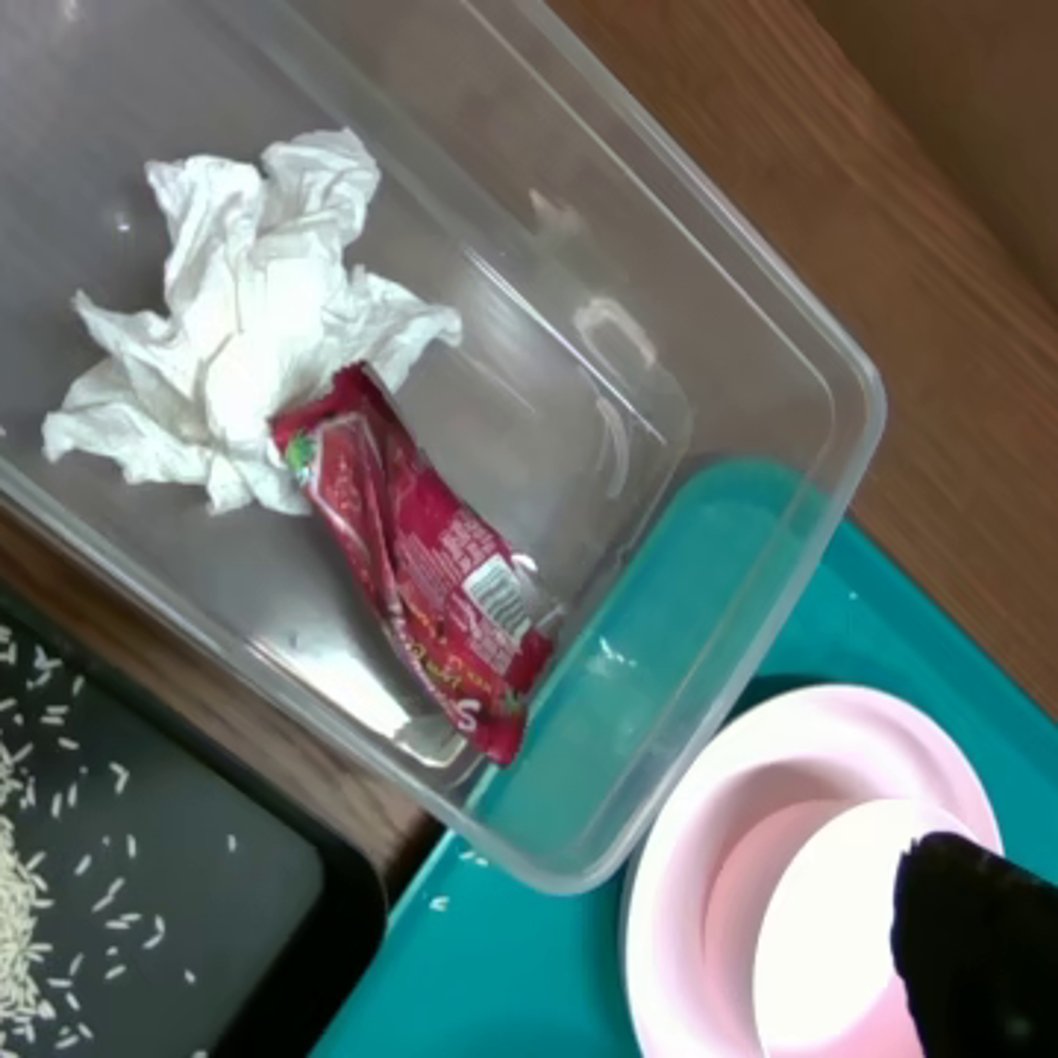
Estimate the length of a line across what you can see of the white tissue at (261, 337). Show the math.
True span ≈ 12.3 cm
Endpoints: (209, 495), (330, 132)
Span in pixels = sqrt((330 - 209)^2 + (495 - 132)^2) = 383 px
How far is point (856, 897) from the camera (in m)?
0.34
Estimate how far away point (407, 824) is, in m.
0.34
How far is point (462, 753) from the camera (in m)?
0.34
